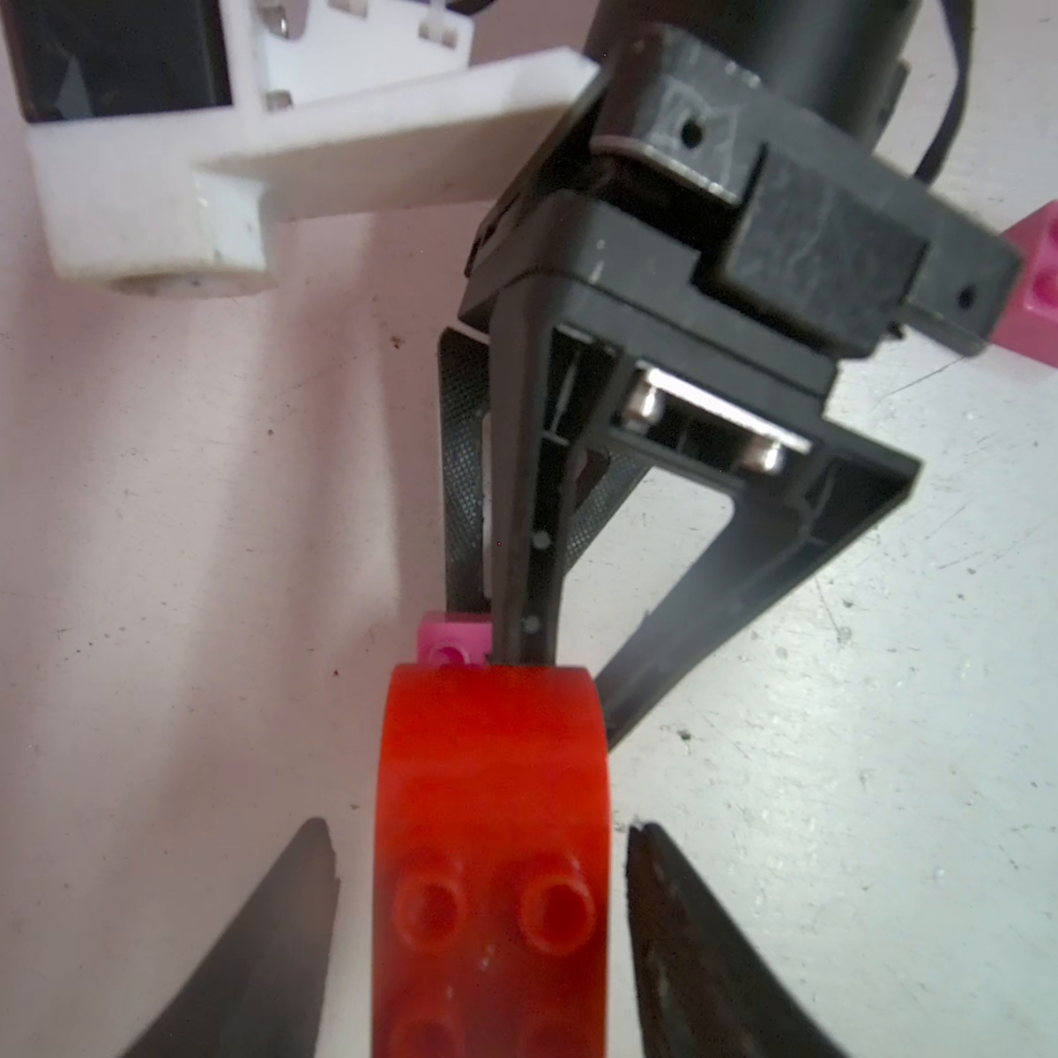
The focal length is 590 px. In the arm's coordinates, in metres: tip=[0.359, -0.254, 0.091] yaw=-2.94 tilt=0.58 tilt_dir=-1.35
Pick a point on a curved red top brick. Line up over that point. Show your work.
Curved red top brick: at (491, 825)
Spot straight below the gripper: (474, 856)
Gap right in the image ≈ 0.003 m
Gap up in the image ≈ 0.013 m
Image right, in the arm's axes = (cos(yaw), sin(yaw)) = (cos(-2.94), sin(-2.94)) = (-0.980, -0.200)
Image up, in the arm's axes = (-sin(yaw), cos(yaw)) = (0.200, -0.980)
Move = gap right * image right + gap up * image up = 0.003 * (-0.980, -0.200) + 0.013 * (0.200, -0.980) = (0.000, -0.013) m
Target = tip + move = (0.359, -0.254) + (0.000, -0.013) = (0.359, -0.267) m
Length of the move = sqrt(0.000^2 + (-0.013)^2) = 0.013 m
Lined up already (within 0.02 m)? 0.013 < 0.02, so yes
